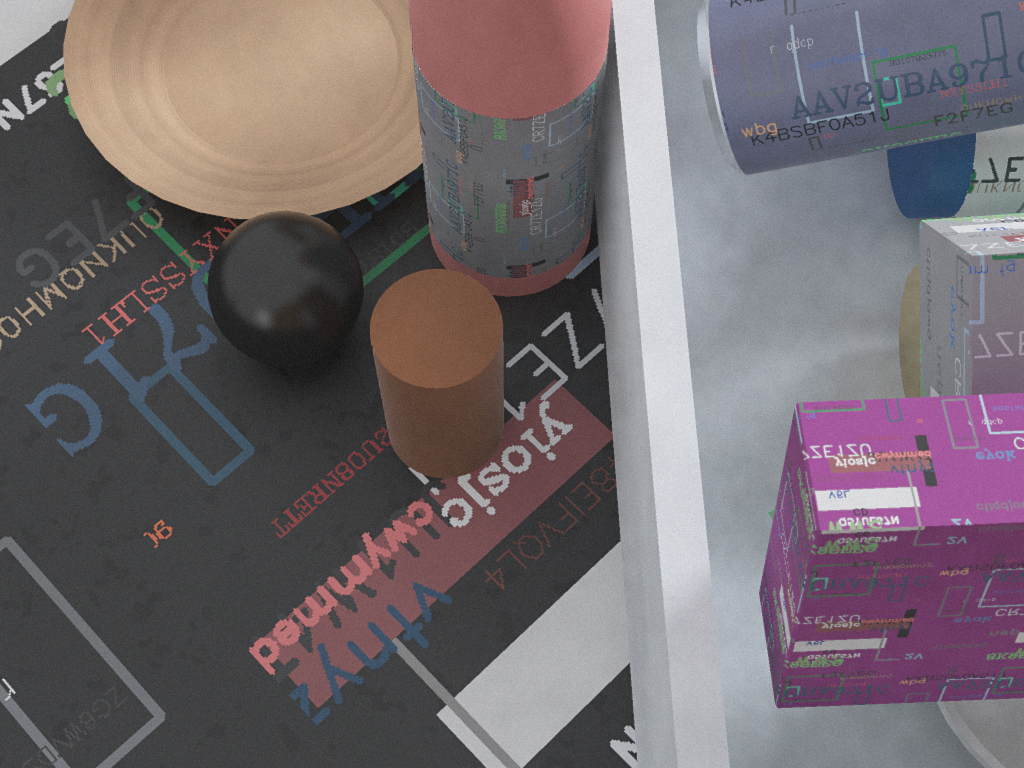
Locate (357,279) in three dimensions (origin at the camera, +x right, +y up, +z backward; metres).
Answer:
(-0.056, 0.038, -0.567)

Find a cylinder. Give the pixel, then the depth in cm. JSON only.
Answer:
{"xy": [440, 371], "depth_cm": 50.4}

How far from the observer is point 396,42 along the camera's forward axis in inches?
25.59

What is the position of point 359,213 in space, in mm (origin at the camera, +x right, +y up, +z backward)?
(-60, 67, -621)

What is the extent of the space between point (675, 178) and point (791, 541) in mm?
248

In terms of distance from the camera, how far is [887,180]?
0.62 m

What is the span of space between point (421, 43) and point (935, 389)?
7.55 inches

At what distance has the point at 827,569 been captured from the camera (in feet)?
1.27

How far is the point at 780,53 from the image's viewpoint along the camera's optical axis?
20.33 inches

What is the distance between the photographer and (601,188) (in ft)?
1.94

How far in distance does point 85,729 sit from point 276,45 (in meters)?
0.29

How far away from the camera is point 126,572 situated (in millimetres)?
561

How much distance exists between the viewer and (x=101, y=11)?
64.0 centimetres

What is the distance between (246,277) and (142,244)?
8.6 centimetres

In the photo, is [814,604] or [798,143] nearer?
[814,604]

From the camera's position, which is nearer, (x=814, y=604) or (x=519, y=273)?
(x=814, y=604)

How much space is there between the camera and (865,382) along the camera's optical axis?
58.8 centimetres

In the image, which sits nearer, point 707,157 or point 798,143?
point 798,143
